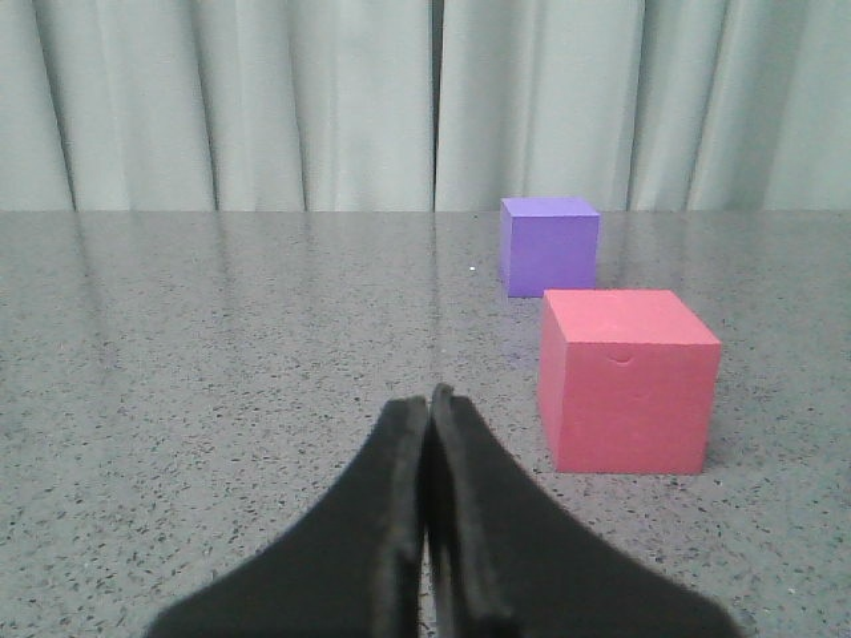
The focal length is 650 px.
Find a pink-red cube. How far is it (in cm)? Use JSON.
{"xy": [630, 359], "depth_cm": 25.1}
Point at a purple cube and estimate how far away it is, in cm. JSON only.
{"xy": [548, 251], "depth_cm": 45.2}
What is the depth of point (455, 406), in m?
0.114
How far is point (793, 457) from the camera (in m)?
0.279
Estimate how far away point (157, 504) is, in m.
0.253
